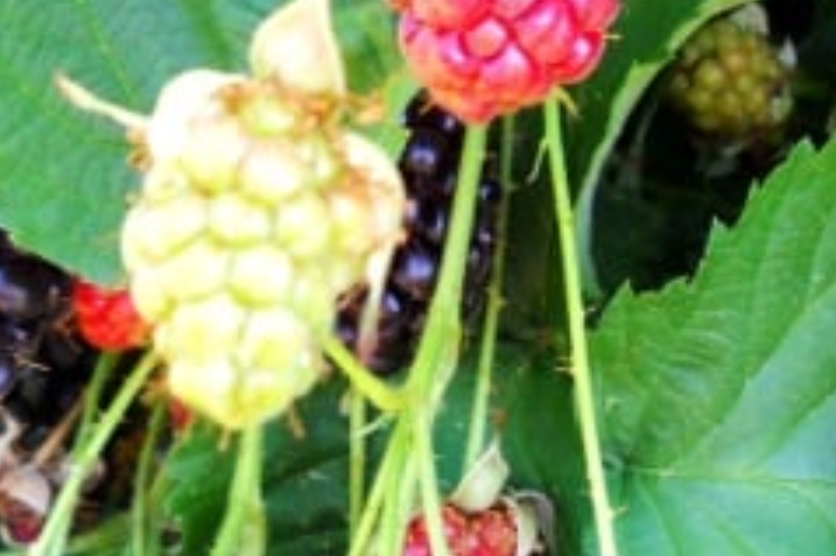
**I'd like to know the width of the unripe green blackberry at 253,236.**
About 0.7 in.

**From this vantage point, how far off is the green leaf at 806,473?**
About 13.9 in.

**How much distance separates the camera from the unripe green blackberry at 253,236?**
About 9.7 in.

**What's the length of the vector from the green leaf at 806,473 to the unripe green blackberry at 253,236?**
About 4.3 in.

